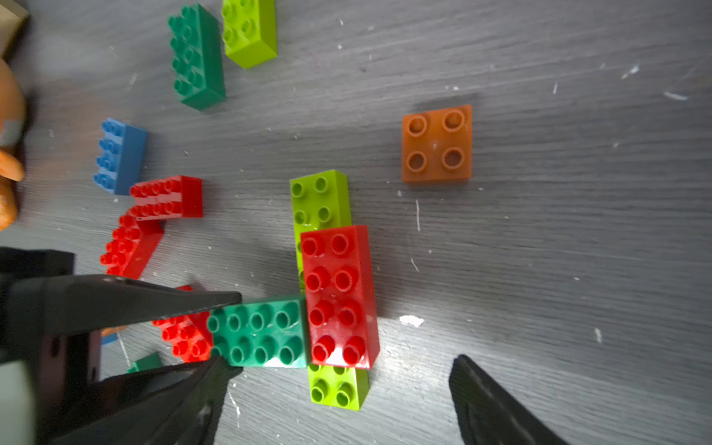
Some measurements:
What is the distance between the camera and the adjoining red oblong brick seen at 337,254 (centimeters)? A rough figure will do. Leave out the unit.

12

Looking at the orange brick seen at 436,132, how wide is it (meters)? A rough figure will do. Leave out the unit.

0.03

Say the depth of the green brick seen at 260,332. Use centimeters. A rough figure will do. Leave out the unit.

14

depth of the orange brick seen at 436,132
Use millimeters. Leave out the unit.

121

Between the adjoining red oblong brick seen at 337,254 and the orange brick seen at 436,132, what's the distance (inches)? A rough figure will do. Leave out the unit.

3

